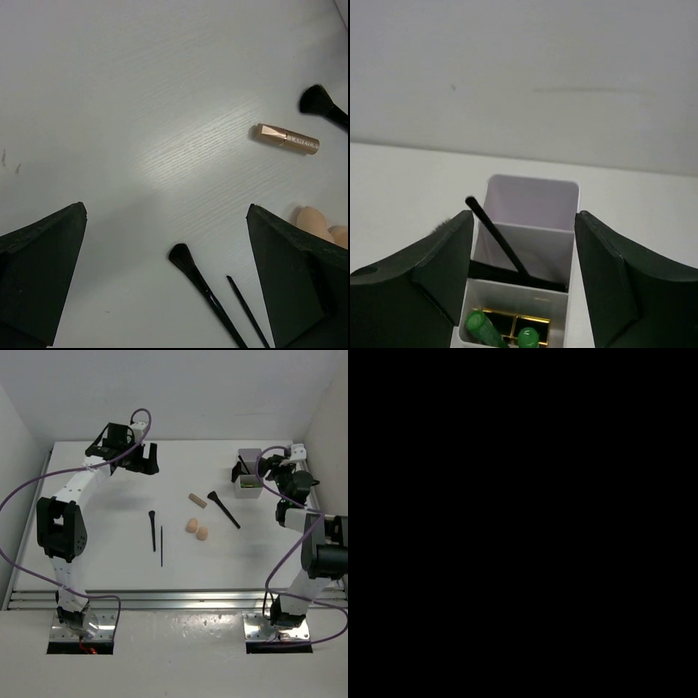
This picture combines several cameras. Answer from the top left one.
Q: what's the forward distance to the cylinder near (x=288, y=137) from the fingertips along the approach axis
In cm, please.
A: 16.6 cm forward.
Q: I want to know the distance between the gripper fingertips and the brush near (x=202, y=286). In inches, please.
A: Looks like 8.3 in.
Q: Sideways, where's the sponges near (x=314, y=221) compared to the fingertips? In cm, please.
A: Just about 16.7 cm right.
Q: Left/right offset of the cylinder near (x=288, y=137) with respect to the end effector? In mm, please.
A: Roughly 138 mm right for the cylinder near (x=288, y=137).
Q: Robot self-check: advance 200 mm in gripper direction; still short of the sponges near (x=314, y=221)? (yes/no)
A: No
